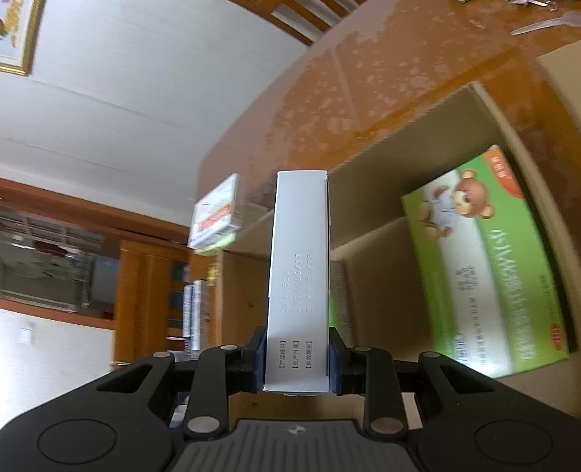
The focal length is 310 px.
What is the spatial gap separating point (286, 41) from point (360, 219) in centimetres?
100.8

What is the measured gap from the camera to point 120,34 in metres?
0.856

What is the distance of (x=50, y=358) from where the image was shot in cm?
124.4

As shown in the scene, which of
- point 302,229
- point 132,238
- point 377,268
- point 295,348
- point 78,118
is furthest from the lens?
point 132,238

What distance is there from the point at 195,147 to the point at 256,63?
0.603m

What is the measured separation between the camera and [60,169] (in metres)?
1.462

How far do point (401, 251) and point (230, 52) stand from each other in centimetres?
109.3

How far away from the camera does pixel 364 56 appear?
37.5 cm

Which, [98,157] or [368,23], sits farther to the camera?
[98,157]

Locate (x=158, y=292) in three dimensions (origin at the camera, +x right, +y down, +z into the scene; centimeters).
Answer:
(-35.3, 14.6, 76.4)

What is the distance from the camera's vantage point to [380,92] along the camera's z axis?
0.337m

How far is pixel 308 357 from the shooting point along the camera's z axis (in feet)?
0.372

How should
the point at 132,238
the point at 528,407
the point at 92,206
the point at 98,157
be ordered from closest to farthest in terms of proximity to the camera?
the point at 528,407
the point at 98,157
the point at 92,206
the point at 132,238

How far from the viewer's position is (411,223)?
21.4 centimetres

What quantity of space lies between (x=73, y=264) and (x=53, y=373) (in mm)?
1851

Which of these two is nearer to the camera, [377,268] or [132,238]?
[377,268]

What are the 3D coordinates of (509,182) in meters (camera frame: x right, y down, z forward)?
(0.137, -0.037, 0.159)

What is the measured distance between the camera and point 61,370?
1.266 m

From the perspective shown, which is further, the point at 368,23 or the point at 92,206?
the point at 92,206

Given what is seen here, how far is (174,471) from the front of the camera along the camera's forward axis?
3.8 centimetres

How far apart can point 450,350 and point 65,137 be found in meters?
1.802

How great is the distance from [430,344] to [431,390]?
0.583ft

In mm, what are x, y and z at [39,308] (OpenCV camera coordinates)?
(-1435, 378, 1299)
